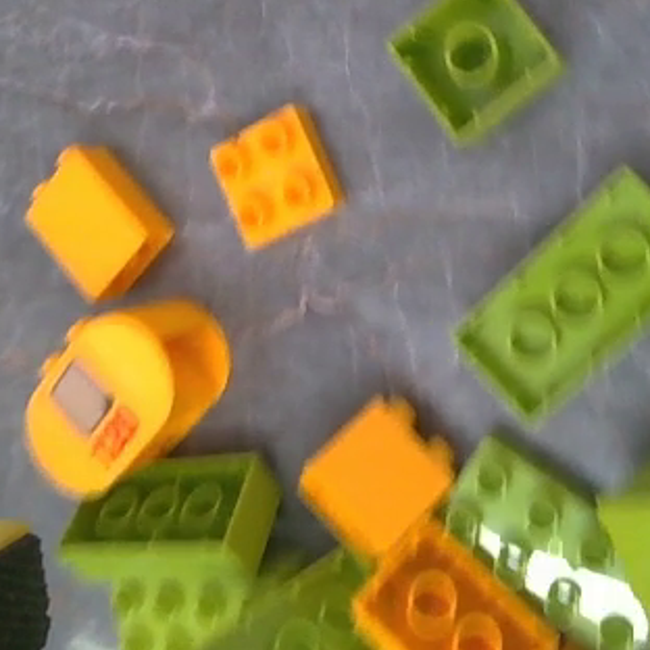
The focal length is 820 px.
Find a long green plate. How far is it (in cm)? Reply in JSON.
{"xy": [586, 290], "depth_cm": 20.7}
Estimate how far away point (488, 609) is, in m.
0.22
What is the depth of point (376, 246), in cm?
23.7
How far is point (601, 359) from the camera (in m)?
0.20
